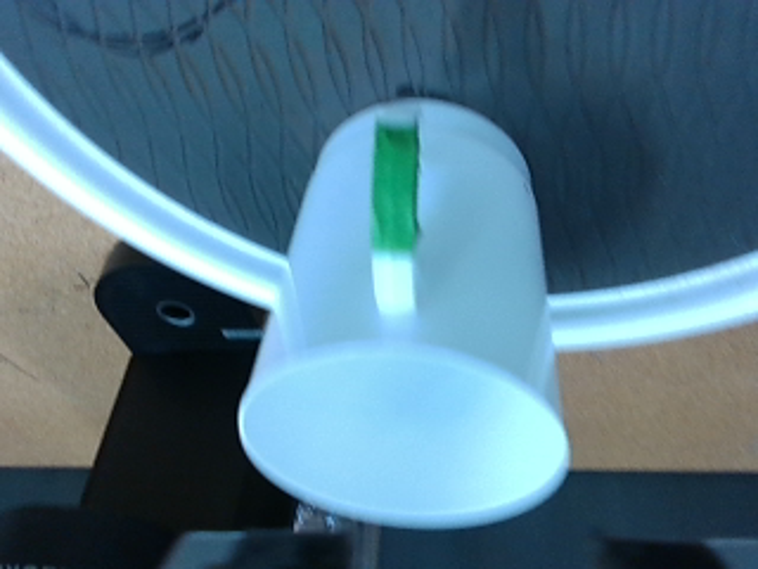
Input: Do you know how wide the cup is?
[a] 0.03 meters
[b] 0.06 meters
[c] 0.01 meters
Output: b
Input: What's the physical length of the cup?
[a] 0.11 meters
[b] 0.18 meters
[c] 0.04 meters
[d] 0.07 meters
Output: a
